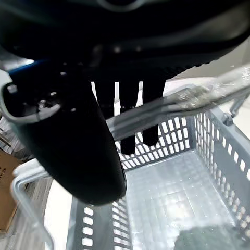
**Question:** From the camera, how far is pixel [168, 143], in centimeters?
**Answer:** 40.0

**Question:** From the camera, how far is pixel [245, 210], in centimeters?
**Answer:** 24.2

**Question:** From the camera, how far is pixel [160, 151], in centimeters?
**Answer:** 41.3

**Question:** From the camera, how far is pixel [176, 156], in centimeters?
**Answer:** 41.5

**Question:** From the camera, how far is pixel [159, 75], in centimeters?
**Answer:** 7.8

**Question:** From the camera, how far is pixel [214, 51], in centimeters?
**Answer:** 6.4

